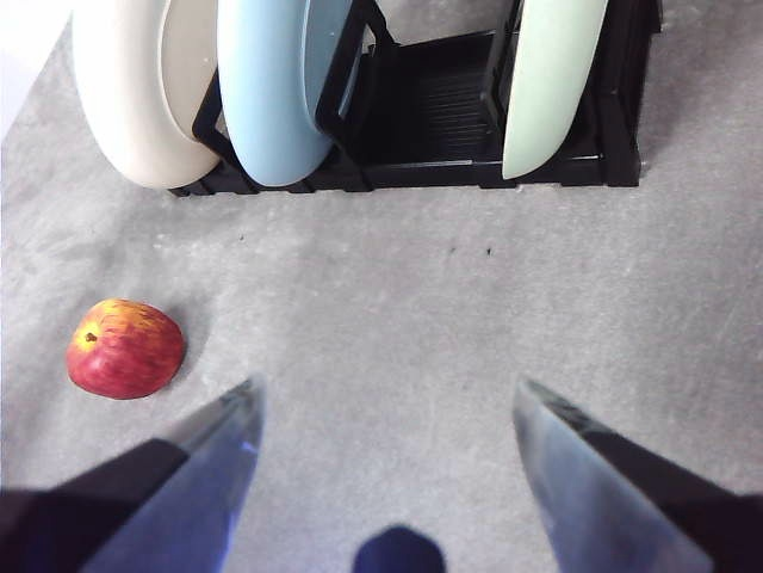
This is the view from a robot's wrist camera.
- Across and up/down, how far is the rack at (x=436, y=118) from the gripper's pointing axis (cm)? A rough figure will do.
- To line the gripper up with the rack at (x=436, y=118) in its own frame, it should move 3 centimeters to the right and 4 centimeters up.
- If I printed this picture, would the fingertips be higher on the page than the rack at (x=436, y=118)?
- No.
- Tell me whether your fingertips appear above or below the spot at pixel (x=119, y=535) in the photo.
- In the photo, the fingertips are above the spot at pixel (x=119, y=535).
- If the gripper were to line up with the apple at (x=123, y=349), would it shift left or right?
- It's left for the apple at (x=123, y=349).
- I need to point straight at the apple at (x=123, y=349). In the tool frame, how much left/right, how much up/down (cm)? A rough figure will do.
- It's 18 centimeters to the left and 10 centimeters down.
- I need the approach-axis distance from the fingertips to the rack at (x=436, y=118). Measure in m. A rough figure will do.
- 0.29 meters along the approach axis.
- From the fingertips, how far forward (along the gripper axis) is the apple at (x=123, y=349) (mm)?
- The apple at (x=123, y=349): 216 millimeters.
